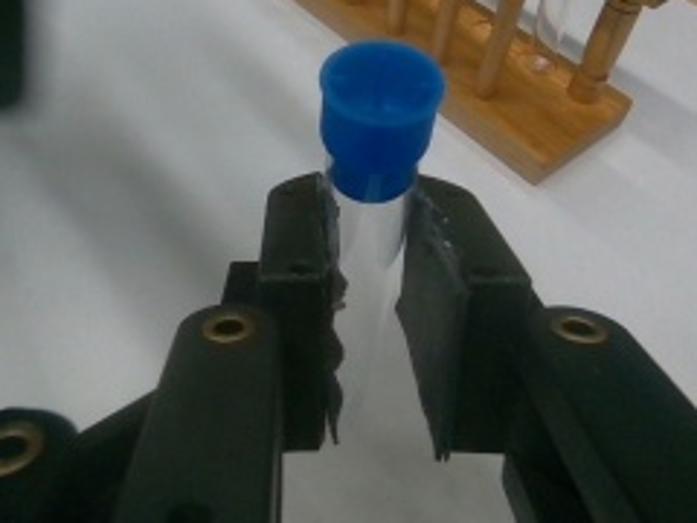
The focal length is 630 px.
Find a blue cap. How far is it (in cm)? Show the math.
Position in the image: (384, 85)
Opposite edges: (381, 42), (381, 201)
Span in pixels = 201 − 42 = 159 px
True span ≈ 1.9 cm
Depth = focal length × true span ÷ span in pixels = 630 × 1.9 ÷ 159 = 7.5 cm
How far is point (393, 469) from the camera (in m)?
0.20
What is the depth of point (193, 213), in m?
0.26
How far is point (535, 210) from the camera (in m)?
0.27
